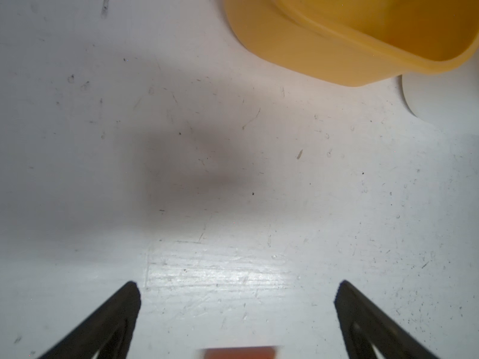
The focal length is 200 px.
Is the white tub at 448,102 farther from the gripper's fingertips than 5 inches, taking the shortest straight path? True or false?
true

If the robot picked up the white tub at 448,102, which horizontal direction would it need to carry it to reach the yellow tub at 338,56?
left

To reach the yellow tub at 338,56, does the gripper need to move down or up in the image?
up

